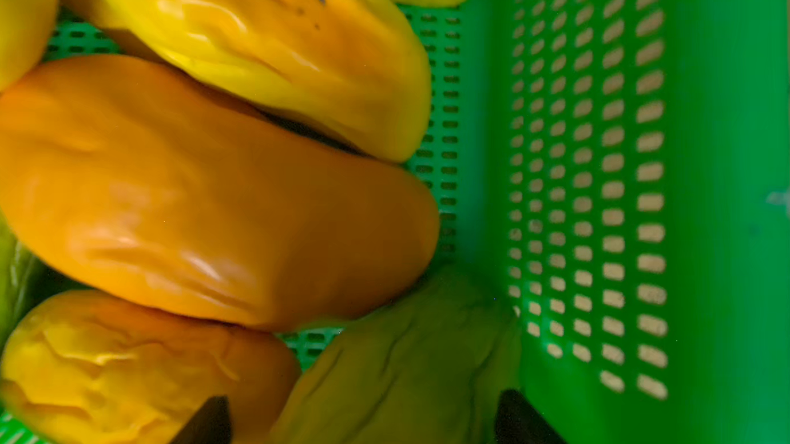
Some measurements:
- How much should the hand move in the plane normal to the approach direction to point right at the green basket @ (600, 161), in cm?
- Right by 7.2 centimetres and up by 4.5 centimetres
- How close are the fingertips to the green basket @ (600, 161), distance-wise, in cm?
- Approx. 9.6 centimetres
